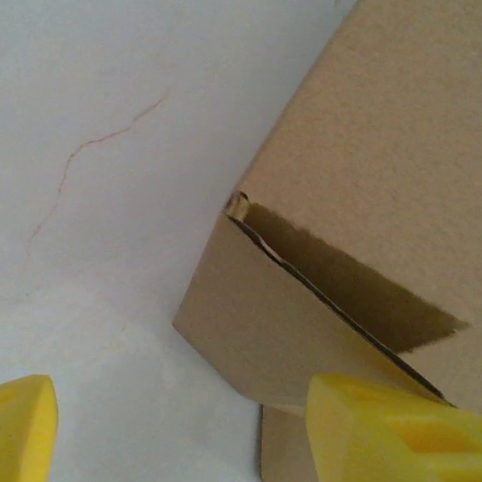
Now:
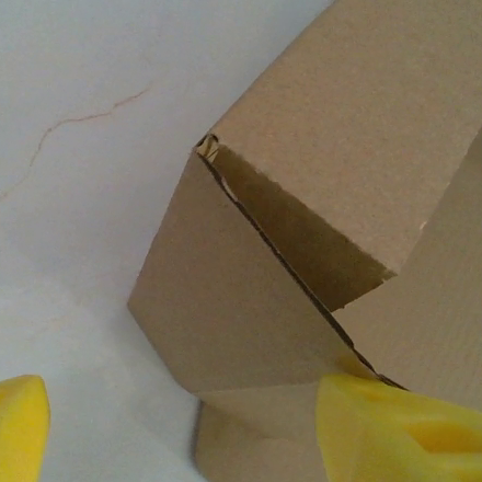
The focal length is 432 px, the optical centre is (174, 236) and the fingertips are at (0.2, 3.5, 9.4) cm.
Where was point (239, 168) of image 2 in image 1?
[275, 224]
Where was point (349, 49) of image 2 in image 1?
[382, 58]
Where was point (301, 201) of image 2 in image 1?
[350, 254]
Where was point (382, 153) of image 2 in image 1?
[436, 180]
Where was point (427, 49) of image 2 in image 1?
[474, 41]
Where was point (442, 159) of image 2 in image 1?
out of view
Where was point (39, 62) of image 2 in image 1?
[55, 84]
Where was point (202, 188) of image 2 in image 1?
[238, 248]
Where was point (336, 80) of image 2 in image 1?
[373, 98]
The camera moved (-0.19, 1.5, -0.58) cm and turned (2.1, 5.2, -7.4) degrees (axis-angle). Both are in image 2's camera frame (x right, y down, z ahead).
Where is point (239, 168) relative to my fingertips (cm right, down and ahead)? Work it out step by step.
Match in image 1: (275, 224)
Lens distortion: small
Without the rotation = (275, 224) rotated by (-2.1, -5.2, 7.4) degrees = (234, 250)
Disparity in y = 250 − 168 = 82 px
Pixels from centre = 250 − 236 = 14 px
Depth = (focal length × move down − pixels from centre × move ahead) ÷ disparity = (432 × 1.5 − 14 × (-0.58)) ÷ 82 = (648 − (-8.12)) ÷ 82 = 656.12 ÷ 82 = 8.0 cm
Right of the camera = (x − centre x) × depth ÷ focal length = (239 − 174) × 8.0 ÷ 432 = 1.2 cm
Down from the camera = (y − centre y) × depth ÷ focal length = (168 − 236) × 8.0 ÷ 432 = -1.3 cm
Offset = (right, down, depth) − fingertips = (1.2, -1.3, 8.0) − (0.2, 3.5, 9.4) = (1.0, -4.8, -1.4) cm
Between the fingers? no
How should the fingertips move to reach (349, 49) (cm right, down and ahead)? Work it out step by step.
Match in image 1: (382, 58)
Lens distortion: small
Without the rotation = (382, 58) rotated by (-2.1, -5.2, 7.4) degrees = (352, 107)
Disparity in y = 107 − 49 = 58 px
Pixels from centre = 107 − 236 = -129 px
Depth = (focal length × move down − pixels from centre × move ahead) ÷ disparity = (432 × 1.5 − (-129) × (-0.58)) ÷ 58 = (648 − 74.82) ÷ 58 = 573.18 ÷ 58 = 9.9 cm
Right of the camera = (x − centre x) × depth ÷ focal length = (349 − 174) × 9.9 ÷ 432 = 4.0 cm
Down from the camera = (y − centre y) × depth ÷ focal length = (49 − 236) × 9.9 ÷ 432 = -4.3 cm
Offset = (right, down, depth) − fingertips = (4.0, -4.3, 9.9) − (0.2, 3.5, 9.4) = (3.8, -7.8, 0.5) cm
Between the fingers? no
